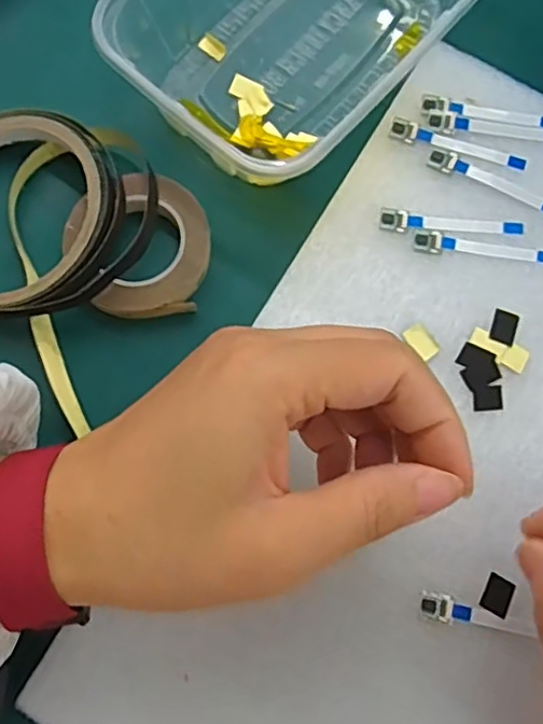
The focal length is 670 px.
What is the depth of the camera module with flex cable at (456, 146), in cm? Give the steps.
Endpoints: (391, 127), (525, 166)
Actual size ≈ 6.2 cm
Size in the image = √((525 − 391)² + (166 − 127)²) = 140 px
Distance from the camera = focal length × actual size / size in the image = 670 × 6.2 / 140 = 29.7 cm
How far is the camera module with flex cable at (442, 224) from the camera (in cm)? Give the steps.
Endpoints: (379, 218), (523, 234)
Actual size ≈ 6.1 cm
Size in the image = √((523 − 379)² + (234 − 218)²) = 145 px
Distance from the camera = focal length × actual size / size in the image = 670 × 6.1 / 145 = 28.2 cm
